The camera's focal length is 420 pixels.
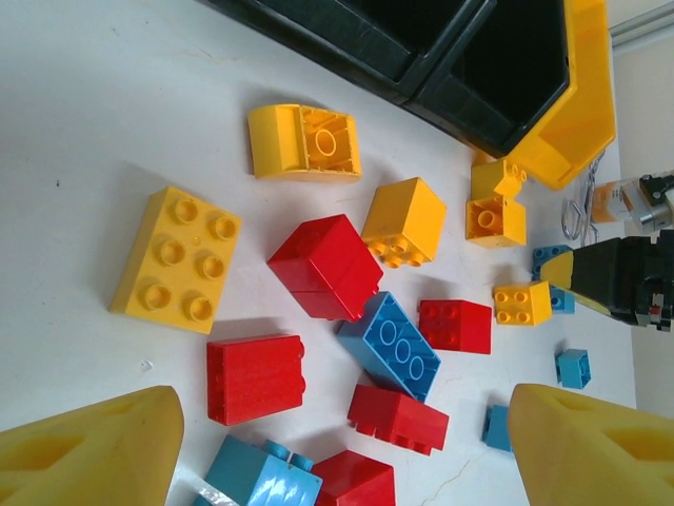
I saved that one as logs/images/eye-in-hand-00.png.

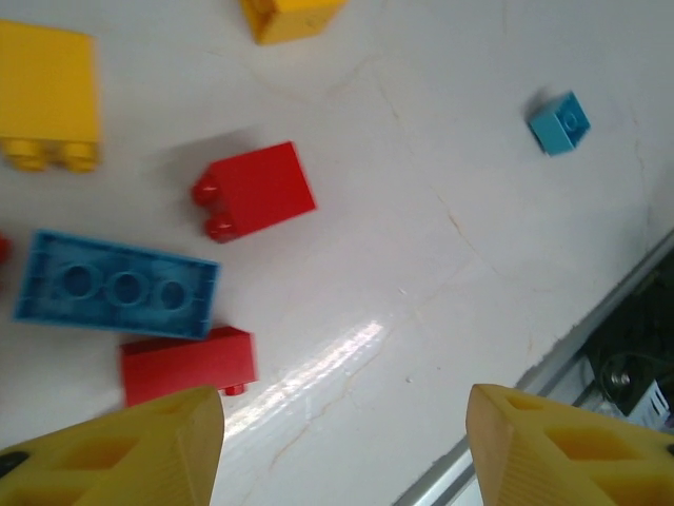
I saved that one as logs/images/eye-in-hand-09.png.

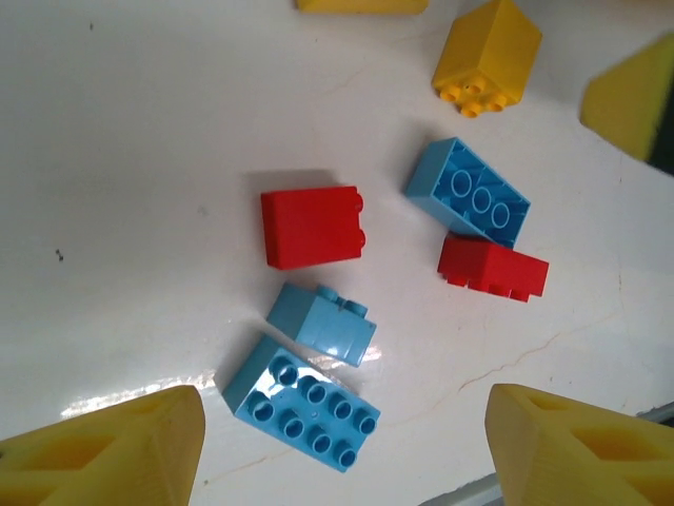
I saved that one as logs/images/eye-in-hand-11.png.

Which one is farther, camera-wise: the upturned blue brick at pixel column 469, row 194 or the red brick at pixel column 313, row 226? the upturned blue brick
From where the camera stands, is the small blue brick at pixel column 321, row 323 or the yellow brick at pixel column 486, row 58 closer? the small blue brick
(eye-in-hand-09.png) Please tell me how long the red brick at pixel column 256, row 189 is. 47 millimeters
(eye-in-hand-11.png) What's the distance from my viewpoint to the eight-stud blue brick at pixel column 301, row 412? 171 millimeters
